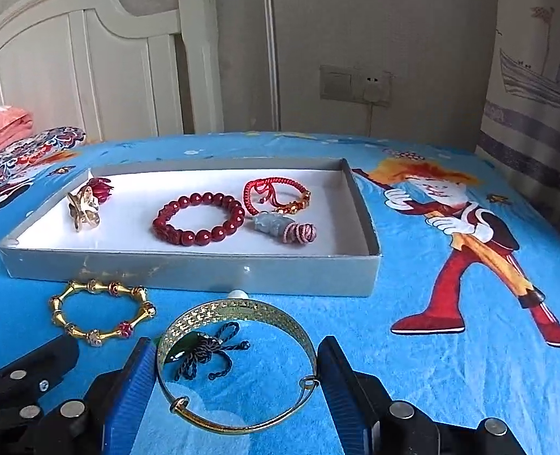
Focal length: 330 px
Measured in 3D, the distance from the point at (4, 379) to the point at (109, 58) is 1.036 m.
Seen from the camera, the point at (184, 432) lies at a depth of 0.126 m.
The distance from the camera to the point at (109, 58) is 0.833 m.
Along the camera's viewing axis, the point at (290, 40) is 0.749 m out.
